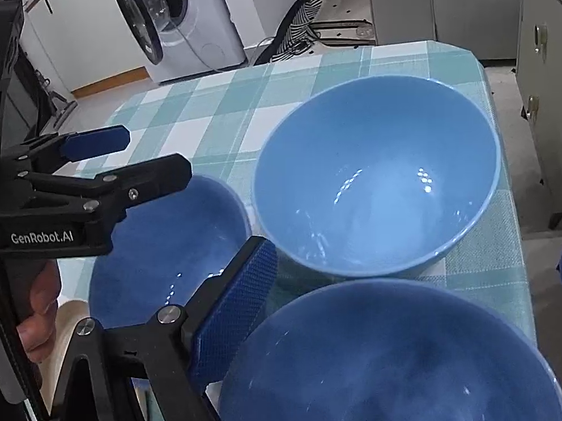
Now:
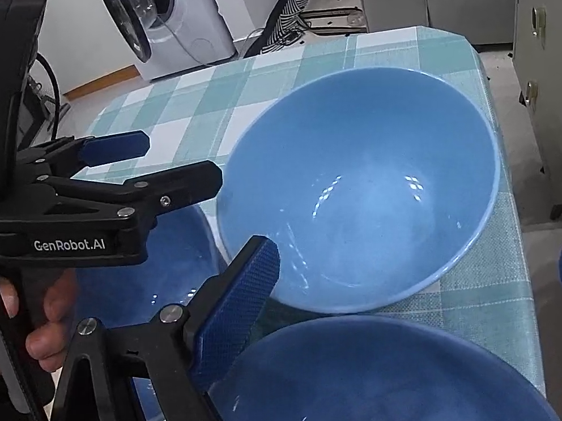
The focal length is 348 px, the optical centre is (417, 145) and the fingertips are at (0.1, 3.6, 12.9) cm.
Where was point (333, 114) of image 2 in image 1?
[355, 114]
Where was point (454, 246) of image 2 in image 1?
[459, 226]
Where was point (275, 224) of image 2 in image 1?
[300, 209]
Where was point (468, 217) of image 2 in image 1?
[474, 202]
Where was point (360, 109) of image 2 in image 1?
[379, 111]
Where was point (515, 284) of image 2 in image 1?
[512, 269]
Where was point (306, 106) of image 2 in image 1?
[326, 110]
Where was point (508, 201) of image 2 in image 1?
[508, 196]
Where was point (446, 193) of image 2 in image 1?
[452, 185]
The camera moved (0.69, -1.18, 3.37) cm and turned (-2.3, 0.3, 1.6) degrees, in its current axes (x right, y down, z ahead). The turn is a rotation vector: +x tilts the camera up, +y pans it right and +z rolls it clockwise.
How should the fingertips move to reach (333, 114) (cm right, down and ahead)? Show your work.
Same point in image 1: (355, 114)
Lens distortion: small
Without the rotation = (355, 114) rotated by (2.3, -0.3, -1.6) degrees = (352, 102)
Disparity in x = 352 - 333 = 19 px
Pixels from centre = 352 - 417 = -65 px
Depth = (focal length × move right - pixels from centre × move ahead) / disparity = (348 × 0.69 - (-65) × 3.37) / 19 = (240.12 - (-219.05)) / 19 = 459.17 / 19 = 24.2 cm
Right of the camera ≈ -6.0 cm
Down from the camera ≈ -2.2 cm
From the fingertips = (right, down, depth) - fingertips = (-6.0, -2.2, 24.2) - (0.1, 3.6, 12.9) = (-6.1, -5.8, 11.3) cm
Would the fingertips close on that exact spot? no
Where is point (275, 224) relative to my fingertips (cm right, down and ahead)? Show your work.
Same point in image 1: (300, 209)
Lens distortion: too large to triangulate
Depth ≈ 21.4 cm
Right of the camera ≈ -9.5 cm
Down from the camera ≈ 5.3 cm
From the fingertips = (right, down, depth) - fingertips = (-9.5, 5.3, 21.4) - (0.1, 3.6, 12.9) = (-9.6, 1.7, 8.5) cm
Would the fingertips close on that exact spot? no
